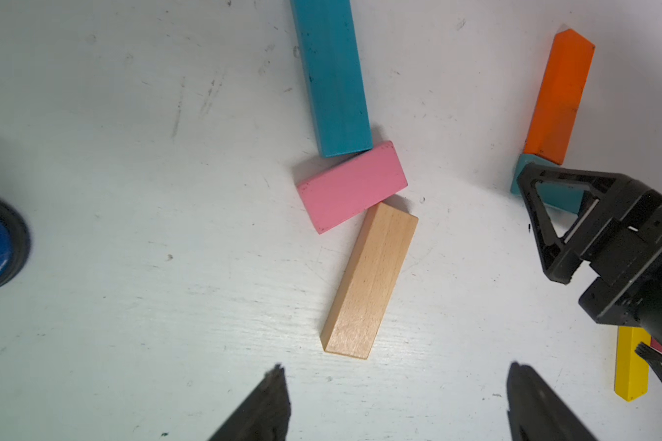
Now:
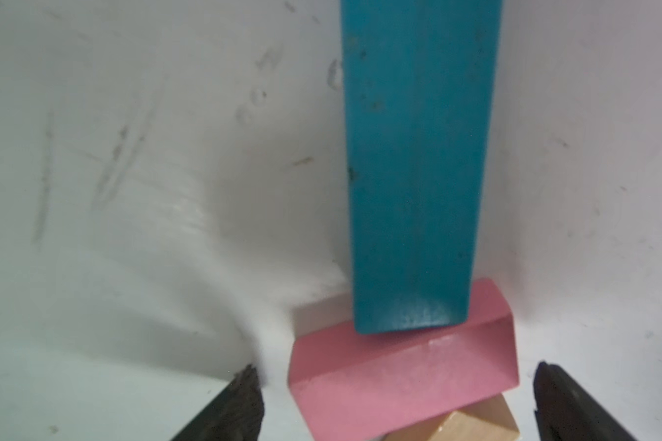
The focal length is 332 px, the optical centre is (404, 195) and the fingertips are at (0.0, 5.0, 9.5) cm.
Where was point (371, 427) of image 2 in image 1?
[341, 214]
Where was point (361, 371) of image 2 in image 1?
[331, 177]
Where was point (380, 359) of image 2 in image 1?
[339, 169]
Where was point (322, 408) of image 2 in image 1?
[315, 202]
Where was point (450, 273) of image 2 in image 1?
[359, 121]
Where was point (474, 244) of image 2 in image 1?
[366, 107]
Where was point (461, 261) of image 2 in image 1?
[362, 115]
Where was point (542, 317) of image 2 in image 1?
[416, 163]
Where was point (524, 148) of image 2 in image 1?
[381, 76]
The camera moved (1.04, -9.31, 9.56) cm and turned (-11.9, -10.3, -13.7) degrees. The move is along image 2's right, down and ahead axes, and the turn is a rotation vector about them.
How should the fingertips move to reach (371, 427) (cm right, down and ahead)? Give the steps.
Same point in image 1: (341, 214)
Lens distortion: small
With the camera's turn undone = (341, 214) rotated by (11.9, 10.3, 13.7) degrees = (406, 137)
Disparity in y = 137 - 427 = -290 px
Pixels from centre = 137 - 195 = -58 px
Depth = (focal length * move down - pixels from centre * move ahead) / disparity = (332 * (-9.31) - (-58) * 9.56) / (-290) = (-3090.92 - (-554.48)) / (-290) = -2536.44 / (-290) = 8.7 cm
Right of the camera ~ -0.9 cm
Down from the camera ~ 5.8 cm
Offset = (right, down, depth) - fingertips = (-0.9, 5.8, 8.7) - (0.0, 5.0, 9.5) = (-0.9, 0.8, -0.8) cm
Between the fingers? yes
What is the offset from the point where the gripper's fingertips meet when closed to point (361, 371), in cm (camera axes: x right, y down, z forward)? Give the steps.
Same point in image 1: (331, 177)
Lens distortion: small
With the camera's turn undone = (331, 177) rotated by (11.9, 10.3, 13.7) degrees = (405, 98)
Disparity in y = 98 - 371 = -273 px
Pixels from centre = 98 - 195 = -97 px
Depth = (focal length * move down - pixels from centre * move ahead) / disparity = (332 * (-9.31) - (-97) * 9.56) / (-273) = (-3090.92 - (-927.32)) / (-273) = -2163.6 / (-273) = 7.9 cm
Right of the camera ~ -1.0 cm
Down from the camera ~ 3.9 cm
Offset = (right, down, depth) - fingertips = (-1.0, 3.9, 7.9) - (0.0, 5.0, 9.5) = (-1.0, -1.1, -1.6) cm
Between the fingers? maybe
